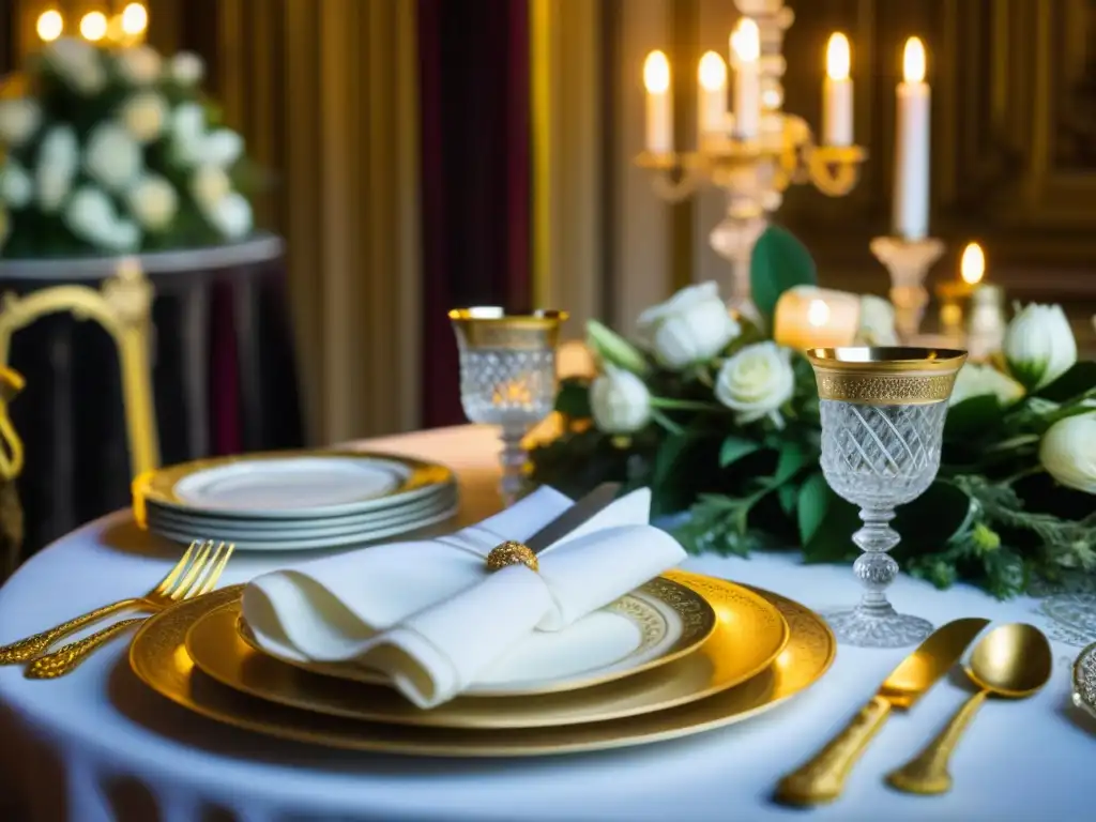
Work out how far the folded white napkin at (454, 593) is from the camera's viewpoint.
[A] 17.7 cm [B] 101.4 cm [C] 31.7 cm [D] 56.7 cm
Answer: B
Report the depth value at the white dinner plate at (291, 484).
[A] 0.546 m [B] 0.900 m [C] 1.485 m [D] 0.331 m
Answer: C
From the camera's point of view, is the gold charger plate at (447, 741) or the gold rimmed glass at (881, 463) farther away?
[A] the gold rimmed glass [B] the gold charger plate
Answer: A
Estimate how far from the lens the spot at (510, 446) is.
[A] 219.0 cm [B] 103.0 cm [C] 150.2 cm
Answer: C
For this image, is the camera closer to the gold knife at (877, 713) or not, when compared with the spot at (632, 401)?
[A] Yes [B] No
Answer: A
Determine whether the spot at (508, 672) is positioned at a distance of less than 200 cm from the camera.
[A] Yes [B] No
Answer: A
